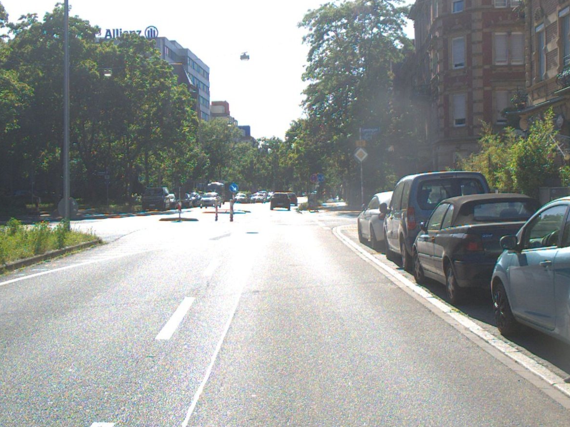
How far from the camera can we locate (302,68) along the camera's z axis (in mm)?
76974

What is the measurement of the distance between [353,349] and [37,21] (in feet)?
192

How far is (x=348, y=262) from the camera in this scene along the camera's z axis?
17.1 meters

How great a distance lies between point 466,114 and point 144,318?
43652mm

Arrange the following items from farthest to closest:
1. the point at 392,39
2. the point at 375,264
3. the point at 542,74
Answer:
the point at 392,39 → the point at 542,74 → the point at 375,264

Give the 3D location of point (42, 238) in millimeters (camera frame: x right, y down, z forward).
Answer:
(-5346, 538, 17161)

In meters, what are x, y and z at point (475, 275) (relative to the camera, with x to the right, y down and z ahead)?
(2.50, 0.77, 10.37)

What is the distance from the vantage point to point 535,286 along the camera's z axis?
7628 millimetres

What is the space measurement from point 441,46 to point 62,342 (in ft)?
155

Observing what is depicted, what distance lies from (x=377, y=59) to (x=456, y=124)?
769 inches

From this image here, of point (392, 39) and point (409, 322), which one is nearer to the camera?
point (409, 322)

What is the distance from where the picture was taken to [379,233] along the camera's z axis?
20107 millimetres

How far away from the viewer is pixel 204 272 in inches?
579

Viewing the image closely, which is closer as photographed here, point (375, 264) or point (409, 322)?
point (409, 322)

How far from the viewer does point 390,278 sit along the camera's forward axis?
14122 millimetres

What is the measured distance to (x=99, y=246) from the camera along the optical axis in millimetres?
20753

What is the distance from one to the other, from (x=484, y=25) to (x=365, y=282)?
131 feet

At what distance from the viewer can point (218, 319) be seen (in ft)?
30.9

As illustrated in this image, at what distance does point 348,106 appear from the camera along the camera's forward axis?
7003cm

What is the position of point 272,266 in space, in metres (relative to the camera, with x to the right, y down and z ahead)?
(-0.27, 1.03, 15.93)

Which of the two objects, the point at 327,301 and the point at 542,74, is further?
the point at 542,74

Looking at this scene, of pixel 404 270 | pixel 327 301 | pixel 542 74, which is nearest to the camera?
pixel 327 301

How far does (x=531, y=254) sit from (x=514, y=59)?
44.6 m
